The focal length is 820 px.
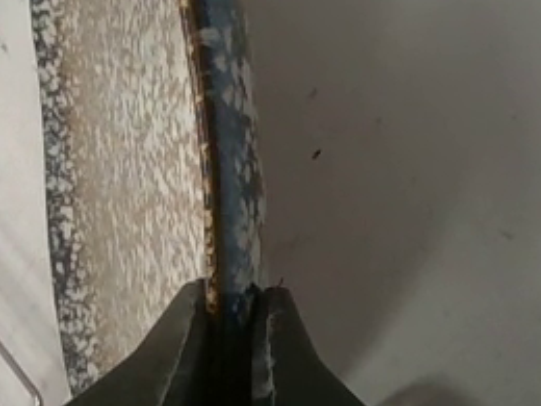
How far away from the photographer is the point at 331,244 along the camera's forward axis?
11.49 inches

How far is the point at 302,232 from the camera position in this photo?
0.979ft

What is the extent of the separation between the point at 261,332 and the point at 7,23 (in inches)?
12.21

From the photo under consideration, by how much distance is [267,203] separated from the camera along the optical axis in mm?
306

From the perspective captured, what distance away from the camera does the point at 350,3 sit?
10.83 inches

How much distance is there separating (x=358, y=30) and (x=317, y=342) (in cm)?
11.3

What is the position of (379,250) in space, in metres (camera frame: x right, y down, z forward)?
(0.038, 0.017, 0.281)

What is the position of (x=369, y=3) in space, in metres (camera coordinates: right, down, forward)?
(0.033, -0.066, 0.271)

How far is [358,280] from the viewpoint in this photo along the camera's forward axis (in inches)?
11.31

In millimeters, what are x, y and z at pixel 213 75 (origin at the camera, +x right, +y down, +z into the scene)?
(-8, -18, 120)

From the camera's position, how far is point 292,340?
112 mm

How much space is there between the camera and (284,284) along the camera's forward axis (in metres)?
0.307

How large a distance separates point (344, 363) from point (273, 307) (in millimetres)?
176

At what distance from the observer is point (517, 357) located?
256 millimetres

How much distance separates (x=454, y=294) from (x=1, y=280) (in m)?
0.249

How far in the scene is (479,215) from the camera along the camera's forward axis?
10.14 inches
